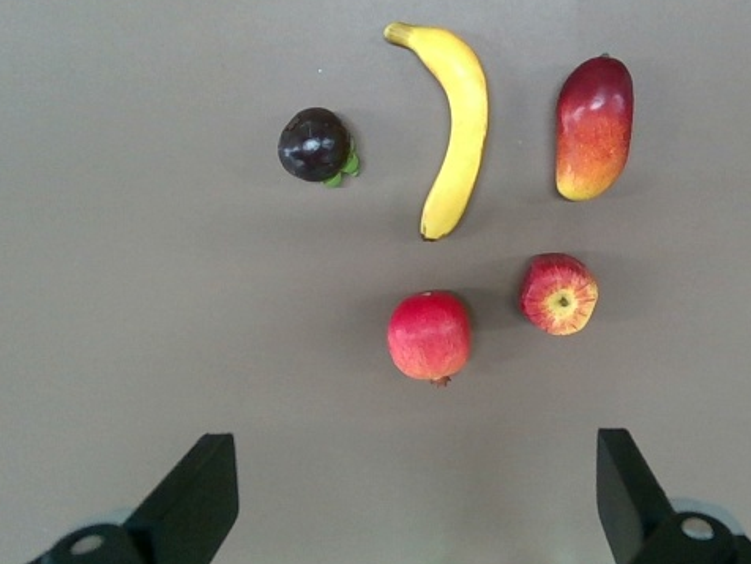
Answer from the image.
If the items were listed from top to bottom as they appear in the image, would the banana come after the red apple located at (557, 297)? Format: JSON -> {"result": "no"}
Which way should the red apple be pushed to move it toward the middle of the photo, right or left? Format: JSON -> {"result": "left"}
If this picture were projected onto a screen, which side would the red apple be on for the audience in front: left or right? Format: JSON -> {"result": "right"}
